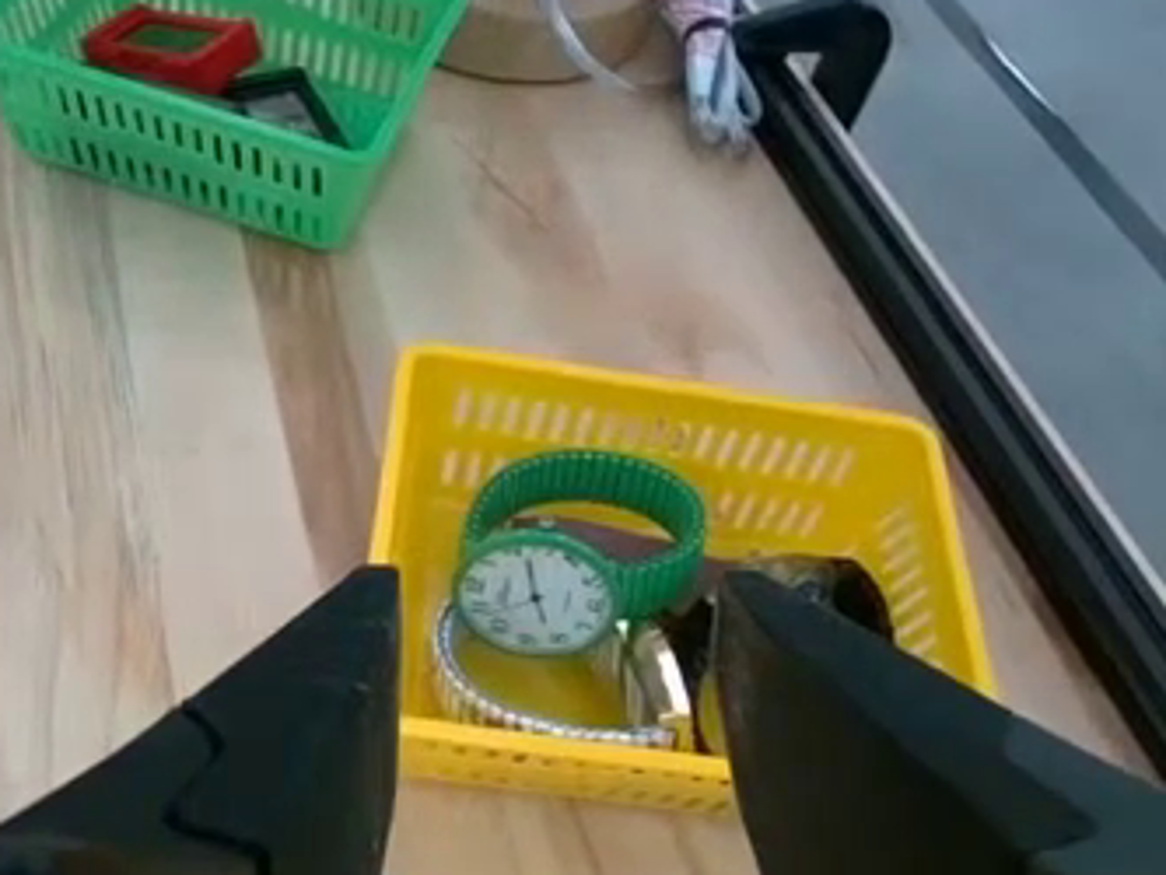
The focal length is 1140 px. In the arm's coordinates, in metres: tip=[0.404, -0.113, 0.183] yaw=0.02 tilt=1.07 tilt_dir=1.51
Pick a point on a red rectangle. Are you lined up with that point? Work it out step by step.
Red rectangle: pixel (166, 43)
Going straight down, the gripper lands: below the image
Error right in the image ~ -0.099 m
Error up in the image ~ 0.325 m
Image right, in the arm's axes = (cos(yaw), sin(yaw)) = (cos(0.02), sin(0.02)) = (1.000, 0.020)
Image up, in the arm's axes = (-sin(yaw), cos(yaw)) = (-0.020, 1.000)
Move = error right * image right + error up * image up = -0.099 * (1.000, 0.020) + 0.325 * (-0.020, 1.000) = (-0.106, 0.323) m
Target = tip + move = (0.404, -0.113) + (-0.106, 0.323) = (0.298, 0.210) m
Length of the move = sqrt((-0.106)**2 + 0.323**2) = 0.340 m
Lined up (within 0.02 m)? 0.340 >= 0.02, so no
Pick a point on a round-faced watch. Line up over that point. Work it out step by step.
Round-faced watch: pixel (537, 600)
Going straight down, the gripper lands: below the image
Error right in the image ~ 0.033 m
Error up in the image ~ 0.096 m
Image right, in the arm's axes = (cos(yaw), sin(yaw)) = (cos(0.02), sin(0.02)) = (1.000, 0.020)
Image up, in the arm's axes = (-sin(yaw), cos(yaw)) = (-0.020, 1.000)
Move = error right * image right + error up * image up = 0.033 * (1.000, 0.020) + 0.096 * (-0.020, 1.000) = (0.031, 0.097) m
Target = tip + move = (0.404, -0.113) + (0.031, 0.097) = (0.435, -0.016) m
Length of the move = sqrt(0.031**2 + 0.097**2) = 0.102 m
Lined up already (within 0.02 m)? 0.102 >= 0.02, so no
